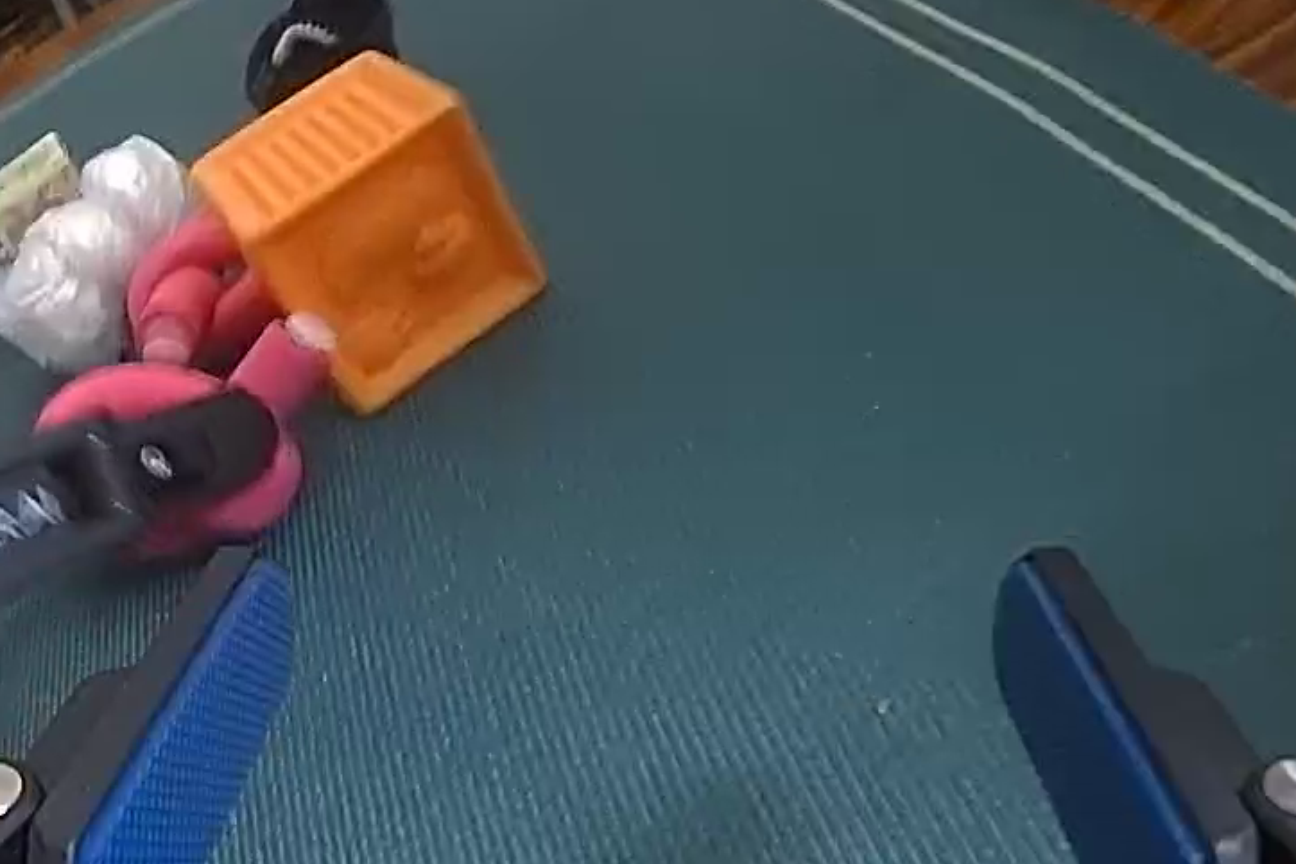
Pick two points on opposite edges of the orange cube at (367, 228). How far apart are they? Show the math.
Physical size ≈ 5.4 cm
Endpoints: (270, 298), (485, 145)
Size in the image = √((485 − 270)² + (298 − 145)²) = 264 px
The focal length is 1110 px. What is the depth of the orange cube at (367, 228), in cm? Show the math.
Distance from the camera = focal length × physical size ÷ size in the image = 1110 × 5.4 ÷ 264 = 22.7 cm
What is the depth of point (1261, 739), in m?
0.122
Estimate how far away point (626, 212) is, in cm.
26.6
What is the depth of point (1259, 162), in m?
0.204
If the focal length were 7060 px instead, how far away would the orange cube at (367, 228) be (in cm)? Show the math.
Distance from the camera = focal length × physical size ÷ size in the image = 7060 × 5.4 ÷ 264 = 144.4 cm
